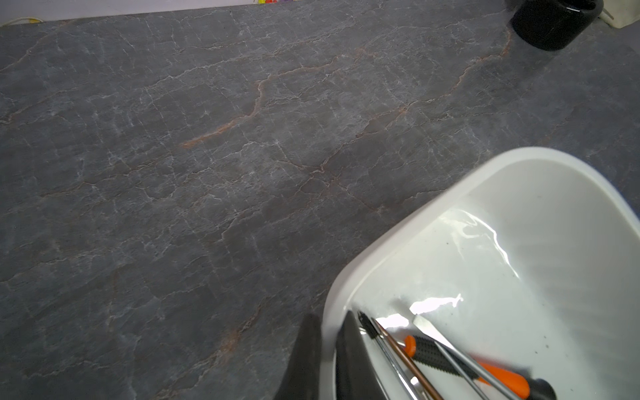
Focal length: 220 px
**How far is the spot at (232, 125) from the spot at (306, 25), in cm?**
Roughly 17.9 cm in a straight line.

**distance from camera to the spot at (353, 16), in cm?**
Estimated at 32.0 cm.

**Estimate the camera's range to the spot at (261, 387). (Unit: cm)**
Looks like 15.4 cm.

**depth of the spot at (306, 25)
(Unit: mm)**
Maybe 301 mm.

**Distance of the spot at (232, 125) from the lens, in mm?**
It's 229 mm away.

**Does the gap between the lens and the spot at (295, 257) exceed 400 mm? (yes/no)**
No.

